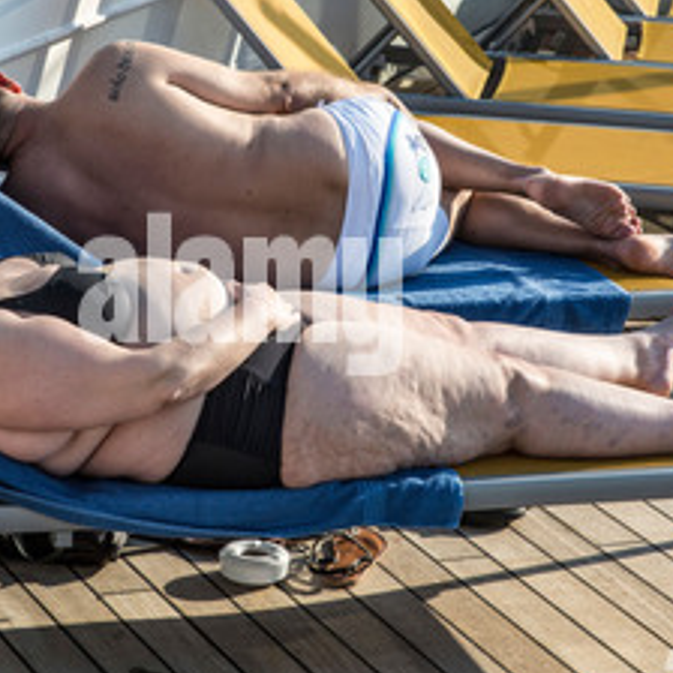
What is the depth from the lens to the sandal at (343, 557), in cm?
393.9
